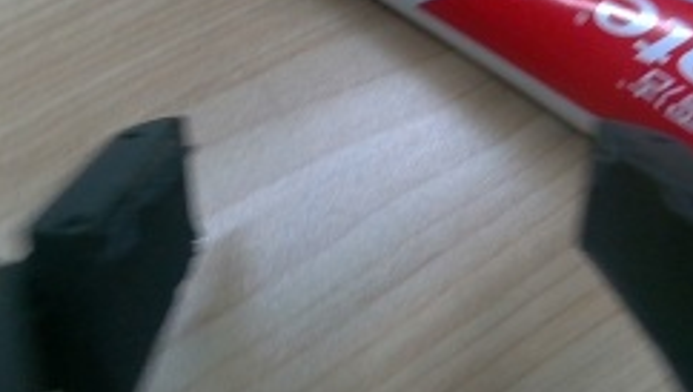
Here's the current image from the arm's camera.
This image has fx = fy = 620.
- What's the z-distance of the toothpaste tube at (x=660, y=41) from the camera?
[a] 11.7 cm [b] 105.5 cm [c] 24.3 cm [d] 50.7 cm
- a
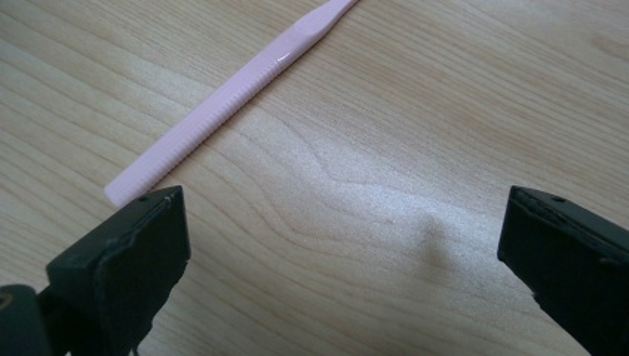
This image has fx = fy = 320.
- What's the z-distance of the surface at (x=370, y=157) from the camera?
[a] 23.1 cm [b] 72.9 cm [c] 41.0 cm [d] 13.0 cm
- d
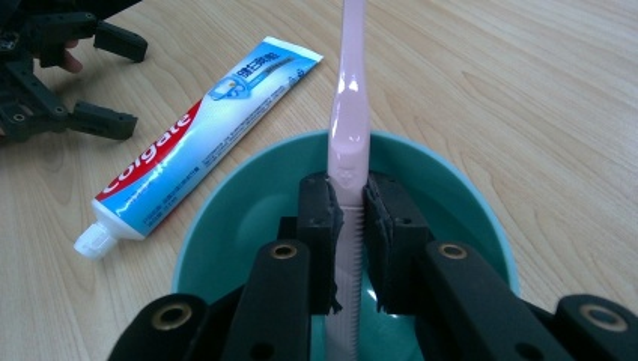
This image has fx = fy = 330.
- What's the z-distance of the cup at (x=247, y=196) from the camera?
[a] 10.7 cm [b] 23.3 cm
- a
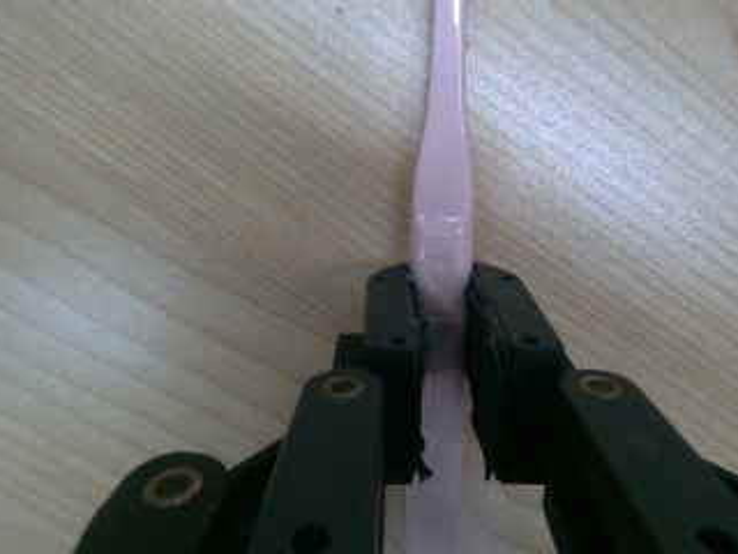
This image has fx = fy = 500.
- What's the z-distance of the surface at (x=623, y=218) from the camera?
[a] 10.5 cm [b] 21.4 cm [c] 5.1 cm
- a
